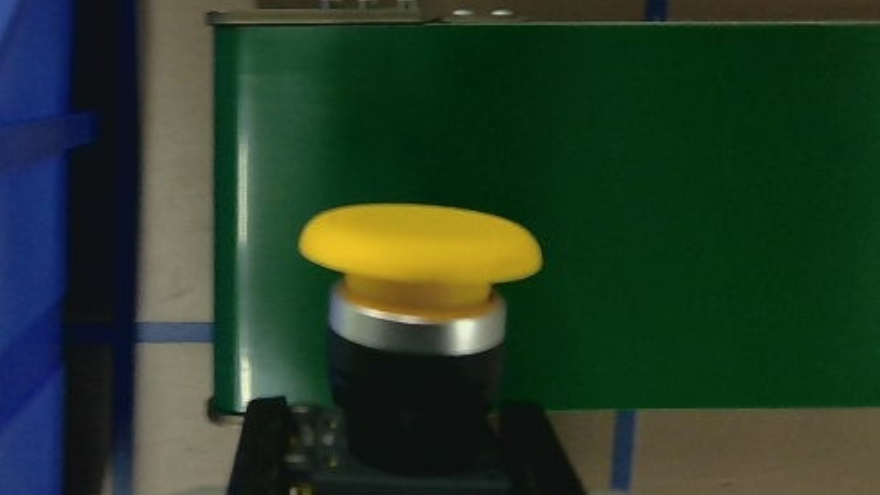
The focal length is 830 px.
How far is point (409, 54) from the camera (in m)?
0.310
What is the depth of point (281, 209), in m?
0.315
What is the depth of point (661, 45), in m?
0.311
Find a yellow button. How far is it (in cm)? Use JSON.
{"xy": [414, 258], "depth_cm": 14.2}
